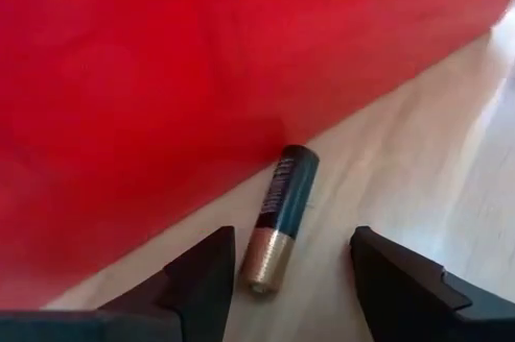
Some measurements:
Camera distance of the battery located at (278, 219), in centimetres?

The depth is 10.2 centimetres.

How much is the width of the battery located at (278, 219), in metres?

Around 0.013 metres, I'd say.

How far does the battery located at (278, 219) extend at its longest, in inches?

That's around 1.9 inches.

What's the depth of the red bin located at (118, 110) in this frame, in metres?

I'd estimate 0.065 metres.

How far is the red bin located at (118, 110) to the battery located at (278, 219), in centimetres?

5.5 centimetres

